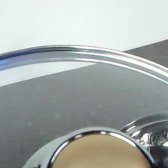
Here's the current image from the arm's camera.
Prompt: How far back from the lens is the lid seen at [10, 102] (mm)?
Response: Around 805 mm.

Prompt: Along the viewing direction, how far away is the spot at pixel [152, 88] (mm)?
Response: Around 758 mm.

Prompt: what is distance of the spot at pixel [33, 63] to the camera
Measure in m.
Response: Around 0.214 m.

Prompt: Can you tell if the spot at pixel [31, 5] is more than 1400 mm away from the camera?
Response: No.

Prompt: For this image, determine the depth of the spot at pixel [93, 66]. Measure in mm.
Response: Around 892 mm.

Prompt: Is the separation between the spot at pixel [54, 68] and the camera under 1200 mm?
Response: Yes.

